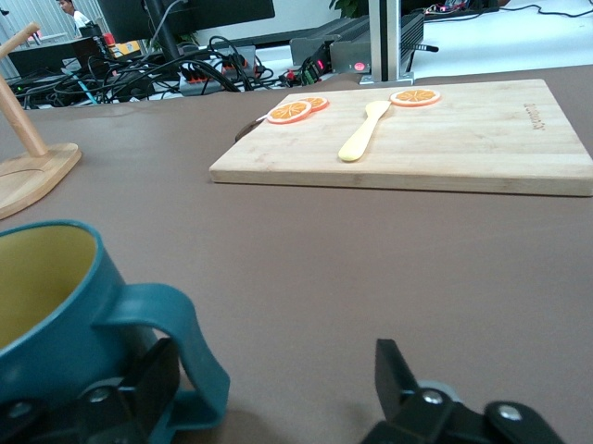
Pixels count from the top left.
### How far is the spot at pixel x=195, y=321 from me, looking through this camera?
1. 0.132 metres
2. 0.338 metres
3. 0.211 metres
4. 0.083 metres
1

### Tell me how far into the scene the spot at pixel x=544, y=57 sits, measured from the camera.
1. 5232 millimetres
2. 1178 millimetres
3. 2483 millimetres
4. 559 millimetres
4

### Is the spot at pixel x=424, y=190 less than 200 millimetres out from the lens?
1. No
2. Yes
1

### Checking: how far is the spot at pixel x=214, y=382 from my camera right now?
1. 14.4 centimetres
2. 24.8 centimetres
1

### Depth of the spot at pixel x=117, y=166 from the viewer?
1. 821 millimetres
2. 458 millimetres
2

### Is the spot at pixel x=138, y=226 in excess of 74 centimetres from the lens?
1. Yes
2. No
2

